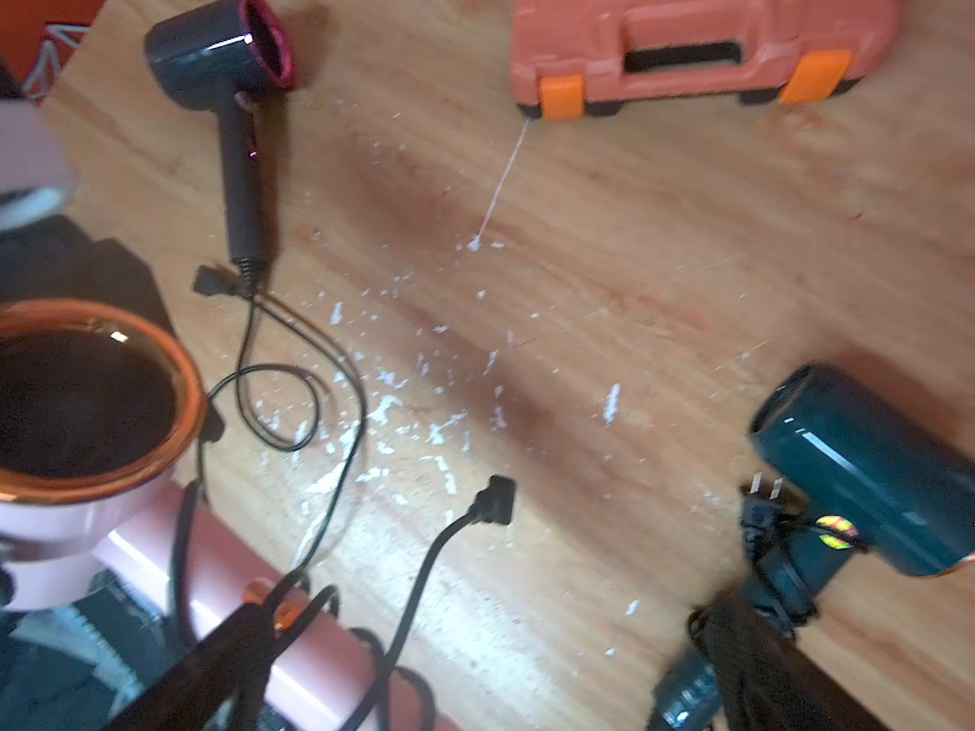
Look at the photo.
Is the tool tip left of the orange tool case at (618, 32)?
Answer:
yes
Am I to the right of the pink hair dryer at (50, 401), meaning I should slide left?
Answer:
yes
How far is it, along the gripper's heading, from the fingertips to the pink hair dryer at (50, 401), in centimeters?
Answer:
roughly 7.1 cm
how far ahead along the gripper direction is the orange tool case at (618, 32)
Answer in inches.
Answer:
roughly 13.9 in
